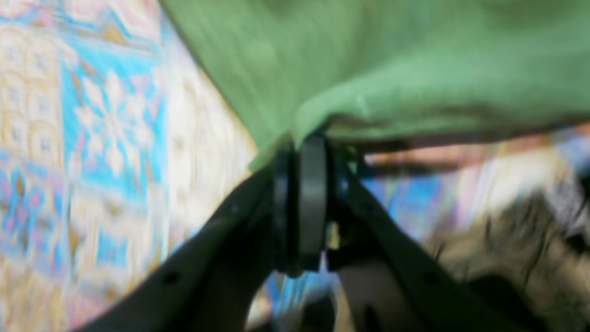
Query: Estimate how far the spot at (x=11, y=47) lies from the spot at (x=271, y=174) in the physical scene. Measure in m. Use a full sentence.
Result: Measured point to point, the spot at (x=271, y=174) and the spot at (x=11, y=47) are 0.240 metres apart.
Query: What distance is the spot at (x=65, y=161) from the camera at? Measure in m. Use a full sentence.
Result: Judging by eye, the spot at (x=65, y=161) is 0.229 metres from the camera.
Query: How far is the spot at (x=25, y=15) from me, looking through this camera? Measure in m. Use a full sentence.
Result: The distance from the camera to the spot at (x=25, y=15) is 0.212 metres.
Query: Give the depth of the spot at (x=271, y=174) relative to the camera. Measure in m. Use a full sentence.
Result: The spot at (x=271, y=174) is at a depth of 0.100 metres.
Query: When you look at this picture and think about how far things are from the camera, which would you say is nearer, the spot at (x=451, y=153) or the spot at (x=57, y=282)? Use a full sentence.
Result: When the spot at (x=451, y=153) and the spot at (x=57, y=282) are compared by distance to the camera, the closer is the spot at (x=451, y=153).
